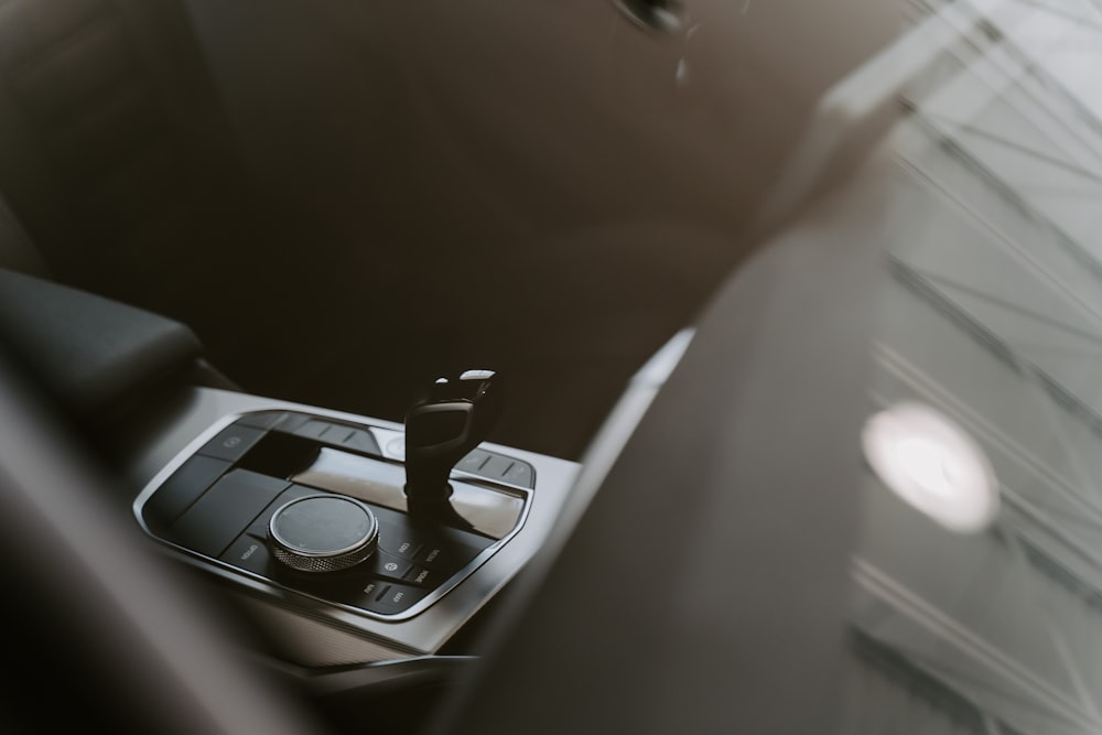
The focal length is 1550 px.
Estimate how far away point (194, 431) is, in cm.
78.6
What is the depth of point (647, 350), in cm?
83.1
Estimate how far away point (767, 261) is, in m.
0.873
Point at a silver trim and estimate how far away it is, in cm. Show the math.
Pixel: (324, 615)
Opposite edges: (126, 473), (506, 582)
Span in pixels = √((506 − 126)² + (582 − 473)²) = 395 px
Physical span ≈ 18.7 cm
Depth = focal length × physical span ÷ span in pixels = 1550 × 18.7 ÷ 395 = 73.4 cm
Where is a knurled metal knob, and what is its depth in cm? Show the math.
Pixel: (323, 533)
Opposite edges: (268, 536), (378, 530)
Span in pixels = √((378 − 268)² + (536 − 530)²) = 110 px
Physical span ≈ 5.3 cm
Depth = focal length × physical span ÷ span in pixels = 1550 × 5.3 ÷ 110 = 74.7 cm
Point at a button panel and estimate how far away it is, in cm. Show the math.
Pixel: (262, 484)
Opposite edges: (166, 481), (484, 550)
Span in pixels = √((484 − 166)² + (550 − 481)²) = 325 px
Physical span ≈ 15.8 cm
Depth = focal length × physical span ÷ span in pixels = 1550 × 15.8 ÷ 325 = 75.4 cm
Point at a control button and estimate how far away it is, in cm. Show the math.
Pixel: (225, 511)
Opposite edges: (180, 544), (273, 477)
Span in pixels = √((273 − 180)² + (544 − 477)²) = 115 px
Physical span ≈ 5.6 cm
Depth = focal length × physical span ÷ span in pixels = 1550 × 5.6 ÷ 115 = 75.5 cm
